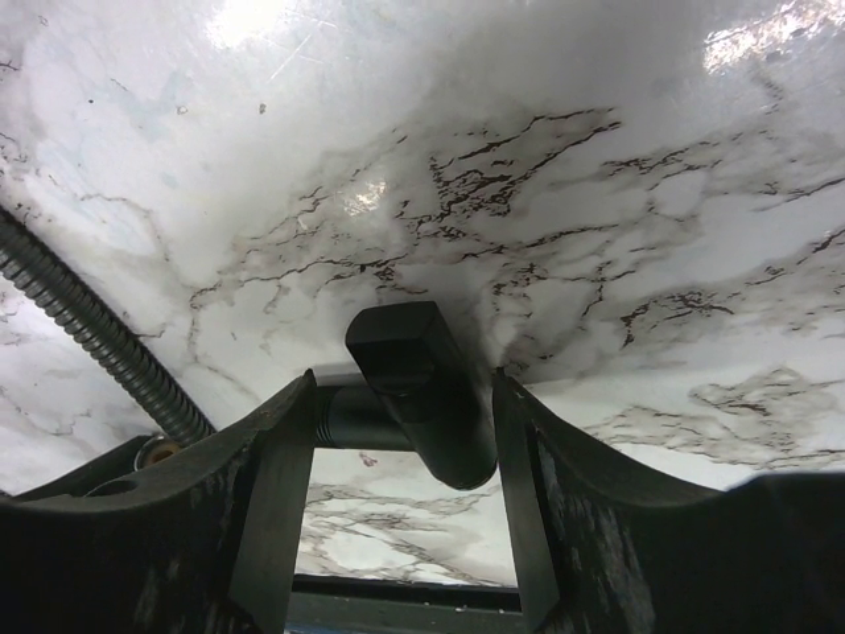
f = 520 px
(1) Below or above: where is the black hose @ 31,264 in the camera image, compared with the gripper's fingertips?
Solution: In the camera image, the black hose @ 31,264 is above the gripper's fingertips.
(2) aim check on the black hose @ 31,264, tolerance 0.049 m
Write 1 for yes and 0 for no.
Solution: 0
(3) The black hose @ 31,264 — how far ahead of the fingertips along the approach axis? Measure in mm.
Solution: About 38 mm along the axis.
